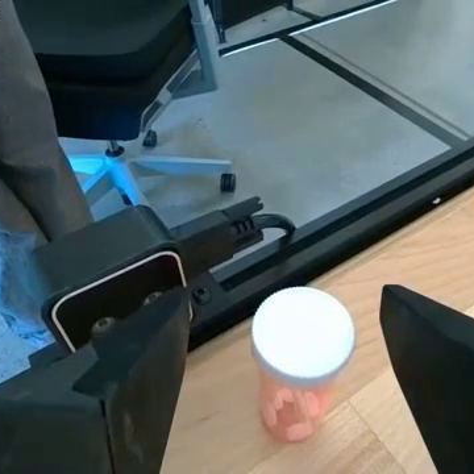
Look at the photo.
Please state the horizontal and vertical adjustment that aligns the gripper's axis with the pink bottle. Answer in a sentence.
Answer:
Aiming the tool tip at the pink bottle without moving forward requires 2 millimetres to the right and 12 millimetres down.
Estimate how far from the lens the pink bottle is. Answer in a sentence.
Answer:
The range from the camera to the pink bottle is 106 millimetres.
